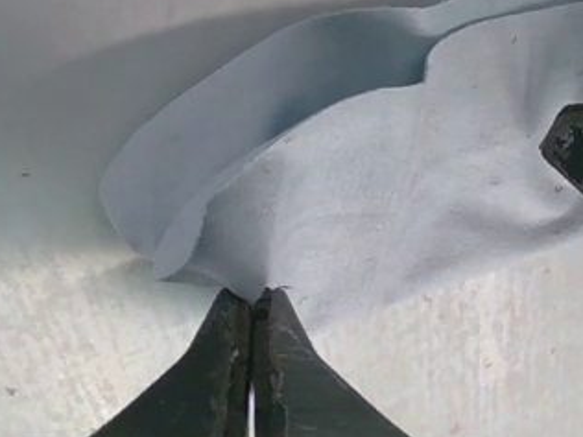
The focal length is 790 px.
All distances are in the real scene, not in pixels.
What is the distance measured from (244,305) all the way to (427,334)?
89 mm

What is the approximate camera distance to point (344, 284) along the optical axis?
0.17m

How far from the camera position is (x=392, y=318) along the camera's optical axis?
0.653 feet

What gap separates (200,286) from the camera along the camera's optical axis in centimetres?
16.8

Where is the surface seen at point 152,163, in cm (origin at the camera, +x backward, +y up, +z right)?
(-14.2, 1.0, -2.5)

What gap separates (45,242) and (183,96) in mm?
38

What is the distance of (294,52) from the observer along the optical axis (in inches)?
5.72

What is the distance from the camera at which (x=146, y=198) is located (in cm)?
14.3

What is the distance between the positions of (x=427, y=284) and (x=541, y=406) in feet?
0.28

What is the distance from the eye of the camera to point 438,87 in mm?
161

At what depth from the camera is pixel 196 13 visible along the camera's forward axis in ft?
0.45

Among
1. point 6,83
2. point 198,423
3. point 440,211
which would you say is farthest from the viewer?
point 440,211

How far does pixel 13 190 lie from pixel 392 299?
0.09 m

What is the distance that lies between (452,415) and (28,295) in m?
0.13

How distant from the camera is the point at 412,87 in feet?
0.51

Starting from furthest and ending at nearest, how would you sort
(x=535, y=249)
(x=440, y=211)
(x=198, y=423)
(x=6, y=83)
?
(x=535, y=249) → (x=440, y=211) → (x=6, y=83) → (x=198, y=423)

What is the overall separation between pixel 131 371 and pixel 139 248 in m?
0.04

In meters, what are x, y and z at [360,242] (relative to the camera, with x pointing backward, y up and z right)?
(-0.169, -0.005, 0.014)

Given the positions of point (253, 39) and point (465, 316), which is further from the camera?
point (465, 316)

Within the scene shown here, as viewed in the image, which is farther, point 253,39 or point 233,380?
point 253,39

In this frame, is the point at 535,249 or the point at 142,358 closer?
the point at 142,358

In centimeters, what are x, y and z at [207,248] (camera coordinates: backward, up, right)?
(-14.2, -0.5, -1.5)

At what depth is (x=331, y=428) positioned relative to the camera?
3.24 inches
